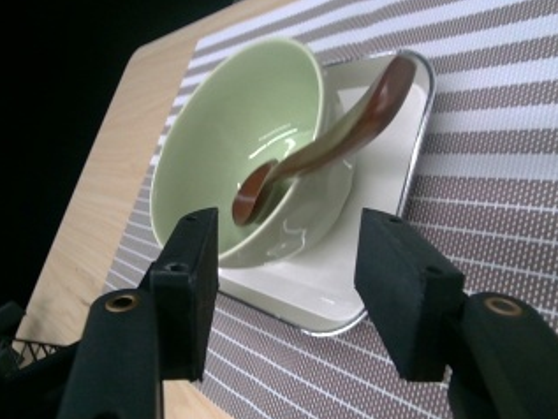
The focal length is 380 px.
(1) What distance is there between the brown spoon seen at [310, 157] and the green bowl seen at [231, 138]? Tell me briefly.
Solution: My estimate is 4.7 inches.
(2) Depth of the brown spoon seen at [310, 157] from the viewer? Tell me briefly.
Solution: 5.3 inches or so.
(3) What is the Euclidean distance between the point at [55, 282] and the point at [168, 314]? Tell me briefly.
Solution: About 18.8 inches apart.
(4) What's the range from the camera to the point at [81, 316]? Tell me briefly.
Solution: It's 15.1 inches away.
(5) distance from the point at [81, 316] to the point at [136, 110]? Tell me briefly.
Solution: It's about 10.1 inches.
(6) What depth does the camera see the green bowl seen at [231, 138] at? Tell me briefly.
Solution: 9.6 inches.
